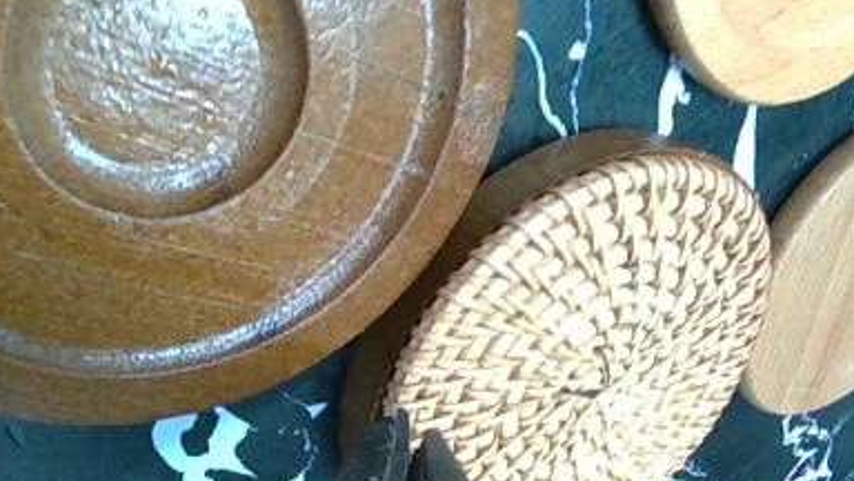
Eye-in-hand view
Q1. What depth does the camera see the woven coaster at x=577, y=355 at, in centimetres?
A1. ~17.0 centimetres

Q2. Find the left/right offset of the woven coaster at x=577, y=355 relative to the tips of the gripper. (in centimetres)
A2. right: 3.2 centimetres

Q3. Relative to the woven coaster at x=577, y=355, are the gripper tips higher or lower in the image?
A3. lower

